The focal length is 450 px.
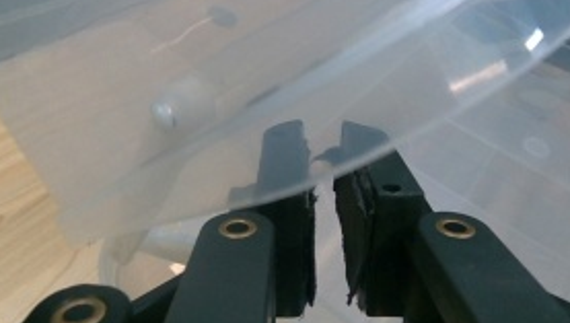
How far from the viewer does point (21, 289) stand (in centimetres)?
28.0

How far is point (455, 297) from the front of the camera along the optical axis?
62mm

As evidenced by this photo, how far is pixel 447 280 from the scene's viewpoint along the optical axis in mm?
64

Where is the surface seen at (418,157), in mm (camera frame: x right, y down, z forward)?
(104, -3, 347)

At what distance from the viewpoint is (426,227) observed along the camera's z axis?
0.077 meters

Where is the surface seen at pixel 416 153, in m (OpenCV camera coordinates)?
(0.103, -0.006, 0.350)

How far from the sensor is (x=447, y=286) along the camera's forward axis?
0.210 feet

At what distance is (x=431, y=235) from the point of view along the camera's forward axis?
0.244 feet

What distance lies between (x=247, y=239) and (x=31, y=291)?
10.43 inches

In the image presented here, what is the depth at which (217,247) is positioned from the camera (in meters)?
0.072

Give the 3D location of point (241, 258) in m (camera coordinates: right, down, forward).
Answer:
(-0.007, 0.015, 0.070)

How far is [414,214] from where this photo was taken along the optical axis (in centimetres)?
8.1

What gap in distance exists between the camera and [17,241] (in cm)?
30.2
